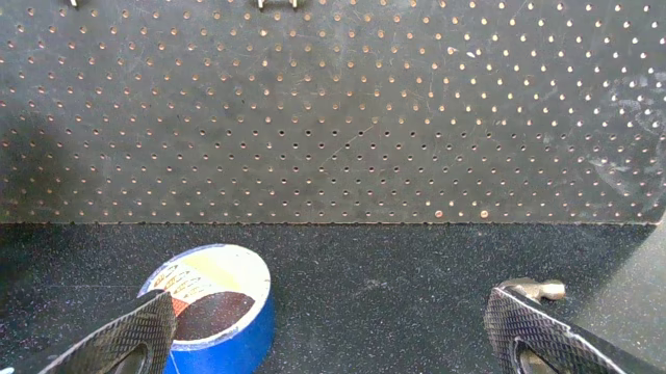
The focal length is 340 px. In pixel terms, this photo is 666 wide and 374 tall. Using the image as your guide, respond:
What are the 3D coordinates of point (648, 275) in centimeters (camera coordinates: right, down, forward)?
(29.5, 8.0, 31.5)

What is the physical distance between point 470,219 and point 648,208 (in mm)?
200

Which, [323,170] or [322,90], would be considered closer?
[322,90]

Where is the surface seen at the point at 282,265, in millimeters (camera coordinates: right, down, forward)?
(-46, 71, 319)

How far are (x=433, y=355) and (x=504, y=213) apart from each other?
198mm

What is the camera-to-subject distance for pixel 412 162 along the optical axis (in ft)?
1.132

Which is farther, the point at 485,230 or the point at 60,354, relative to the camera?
the point at 485,230

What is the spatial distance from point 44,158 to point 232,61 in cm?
21.8

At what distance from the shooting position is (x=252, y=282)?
0.269 m

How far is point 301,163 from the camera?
34.4 cm

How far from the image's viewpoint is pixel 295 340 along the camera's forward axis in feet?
0.828

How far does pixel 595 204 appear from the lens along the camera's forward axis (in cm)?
37.2

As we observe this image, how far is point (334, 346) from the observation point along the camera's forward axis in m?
0.248

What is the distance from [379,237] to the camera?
356mm

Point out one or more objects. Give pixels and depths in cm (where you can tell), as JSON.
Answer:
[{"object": "pegboard", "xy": [333, 114], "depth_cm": 32.3}, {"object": "blue tape roll", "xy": [213, 301], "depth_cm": 27.6}, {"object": "hammer", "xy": [533, 289]}]

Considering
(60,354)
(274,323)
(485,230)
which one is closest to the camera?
(60,354)

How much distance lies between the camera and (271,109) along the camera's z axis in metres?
0.320

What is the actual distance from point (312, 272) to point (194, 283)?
103mm
